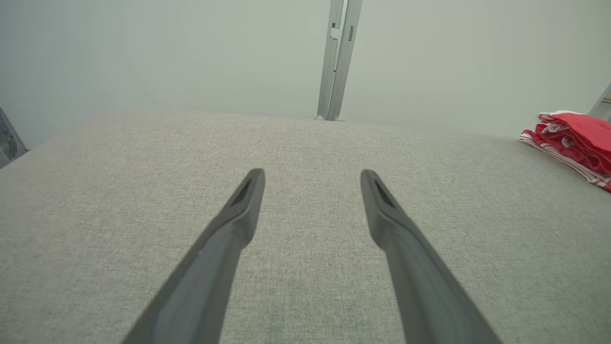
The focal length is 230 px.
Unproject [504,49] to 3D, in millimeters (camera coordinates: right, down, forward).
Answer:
(584, -335, 661)

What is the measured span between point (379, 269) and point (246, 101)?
64.7cm

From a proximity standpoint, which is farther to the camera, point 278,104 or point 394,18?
point 278,104

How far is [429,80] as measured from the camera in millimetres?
708

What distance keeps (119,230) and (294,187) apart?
165 millimetres

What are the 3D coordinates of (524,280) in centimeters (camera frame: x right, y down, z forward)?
(18.9, 10.1, 19.1)

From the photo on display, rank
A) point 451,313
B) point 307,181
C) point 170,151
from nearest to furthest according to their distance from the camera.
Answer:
point 451,313
point 307,181
point 170,151

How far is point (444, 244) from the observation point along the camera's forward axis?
21.2cm

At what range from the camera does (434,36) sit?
2.086 feet

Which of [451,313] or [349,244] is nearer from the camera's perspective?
[451,313]

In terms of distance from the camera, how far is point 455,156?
0.348 m

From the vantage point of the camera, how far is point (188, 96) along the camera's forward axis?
0.699 metres

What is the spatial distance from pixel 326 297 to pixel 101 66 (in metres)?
0.845

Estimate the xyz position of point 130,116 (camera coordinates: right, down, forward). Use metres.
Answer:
(-0.295, -0.078, 0.380)

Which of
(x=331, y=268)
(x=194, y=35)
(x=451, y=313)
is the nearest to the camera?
(x=451, y=313)

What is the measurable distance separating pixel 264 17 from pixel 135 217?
0.576m

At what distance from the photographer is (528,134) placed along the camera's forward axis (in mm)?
449

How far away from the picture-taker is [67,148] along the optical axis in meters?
0.294

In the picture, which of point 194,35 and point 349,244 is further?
point 194,35

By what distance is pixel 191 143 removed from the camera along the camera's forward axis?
1.035 feet

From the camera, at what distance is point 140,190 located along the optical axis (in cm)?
23.5

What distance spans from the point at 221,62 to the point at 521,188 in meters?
0.707

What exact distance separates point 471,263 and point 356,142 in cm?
20.8
